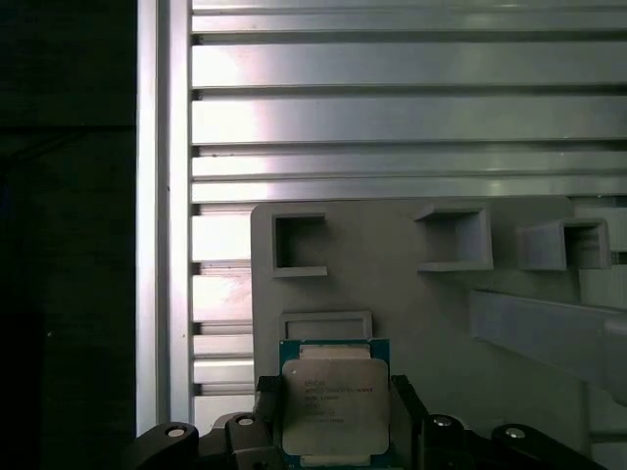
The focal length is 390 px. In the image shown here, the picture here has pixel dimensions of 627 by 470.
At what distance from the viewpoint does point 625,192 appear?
26.8 cm

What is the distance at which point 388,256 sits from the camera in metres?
0.256

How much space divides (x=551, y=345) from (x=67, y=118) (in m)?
1.287

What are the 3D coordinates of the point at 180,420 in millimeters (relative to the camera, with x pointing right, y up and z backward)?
(-87, -121, -258)

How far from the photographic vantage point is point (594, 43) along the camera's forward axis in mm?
273

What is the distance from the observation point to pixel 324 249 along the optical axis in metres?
0.256

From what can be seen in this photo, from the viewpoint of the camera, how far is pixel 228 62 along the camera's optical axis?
0.269m

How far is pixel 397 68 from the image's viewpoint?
0.270 metres

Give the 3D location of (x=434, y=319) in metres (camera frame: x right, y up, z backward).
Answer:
(0.080, -0.053, -0.254)

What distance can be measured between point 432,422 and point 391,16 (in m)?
0.267

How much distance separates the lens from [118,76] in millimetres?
1106

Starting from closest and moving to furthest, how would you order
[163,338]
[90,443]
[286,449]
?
[286,449] → [163,338] → [90,443]

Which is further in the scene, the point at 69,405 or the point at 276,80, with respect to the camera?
the point at 69,405

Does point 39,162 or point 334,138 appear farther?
point 39,162

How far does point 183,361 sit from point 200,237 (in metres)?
0.083

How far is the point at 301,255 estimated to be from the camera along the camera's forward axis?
0.256 metres

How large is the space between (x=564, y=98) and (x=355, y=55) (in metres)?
0.151

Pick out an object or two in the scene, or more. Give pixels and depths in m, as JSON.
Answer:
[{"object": "cpu", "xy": [333, 397], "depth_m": 0.151}]
